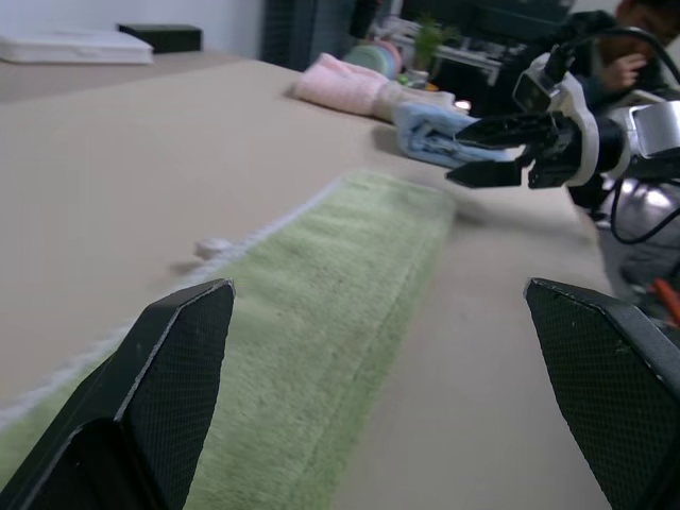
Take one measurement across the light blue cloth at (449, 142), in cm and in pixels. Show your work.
Real size ≈ 6.6 cm
Opposite edges: (444, 166), (457, 113)
Apparent size = √((457 − 444)² + (166 − 113)²) = 55 px
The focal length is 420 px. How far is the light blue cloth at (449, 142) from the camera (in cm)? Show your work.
Depth = focal length × real size / apparent size = 420 × 6.6 / 55 = 50.4 cm
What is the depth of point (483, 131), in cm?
34.2
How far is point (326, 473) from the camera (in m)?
0.156
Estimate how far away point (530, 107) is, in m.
0.397
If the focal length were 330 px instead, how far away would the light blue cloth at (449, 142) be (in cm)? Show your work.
Depth = focal length × real size / apparent size = 330 × 6.6 / 55 = 39.6 cm
